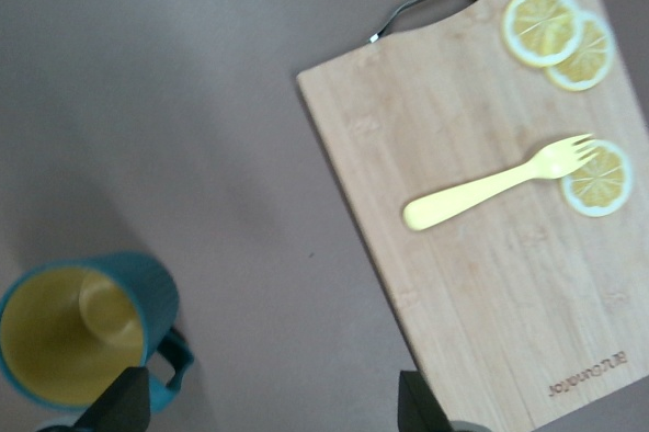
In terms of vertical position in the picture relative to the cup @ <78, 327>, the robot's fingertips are further down.
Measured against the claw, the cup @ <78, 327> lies left.
